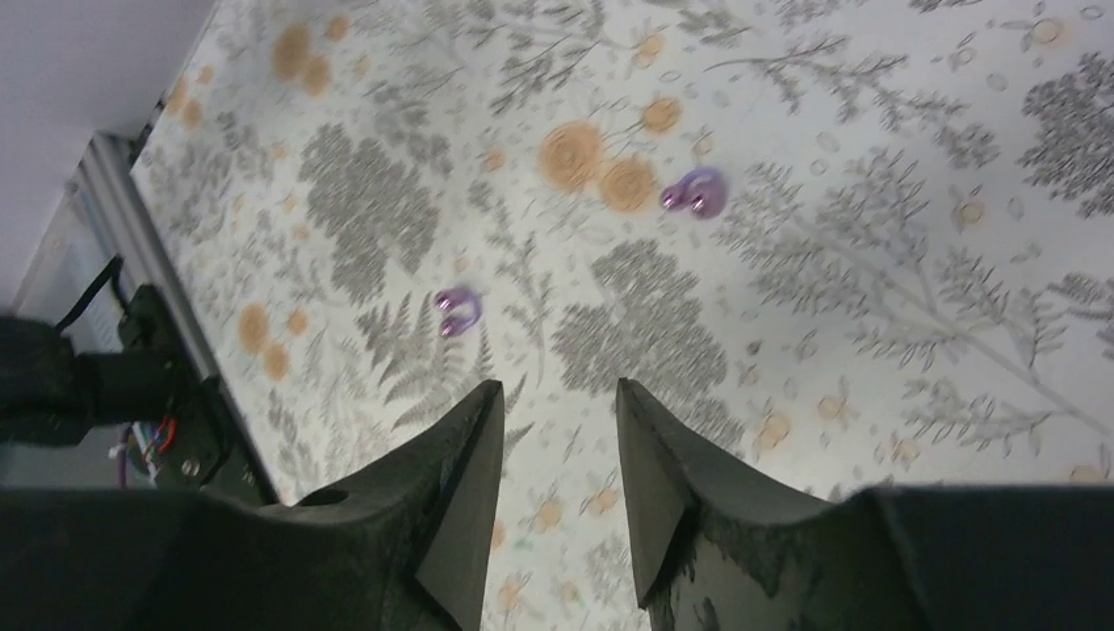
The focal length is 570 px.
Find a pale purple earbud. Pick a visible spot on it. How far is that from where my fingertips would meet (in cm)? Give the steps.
Where the fingertips would meet: pixel (559, 392), depth ≈ 14.9 cm
Pale purple earbud: pixel (698, 193), depth ≈ 27.9 cm
Forward = object depth - fingertip depth = 27.9 - 14.9 = 13.0 cm
Right of the fingertips ≈ 6.7 cm
Down from the fingertips ≈ -8.1 cm
Distance = sqrt(forward^2 + right^2 + down^2) = sqrt(13.0^2 + 6.7^2 + (-8.1)^2) = 16.7 cm
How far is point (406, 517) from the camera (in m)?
0.064
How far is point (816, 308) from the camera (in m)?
0.254
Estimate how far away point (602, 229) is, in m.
0.307
